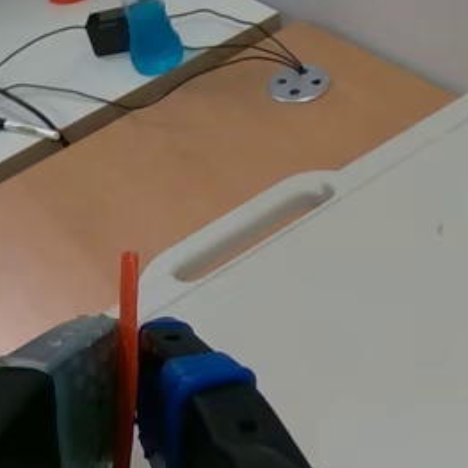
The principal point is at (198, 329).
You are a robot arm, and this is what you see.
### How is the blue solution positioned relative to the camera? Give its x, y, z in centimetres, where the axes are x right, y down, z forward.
(-5.0, -35.5, 87.6)

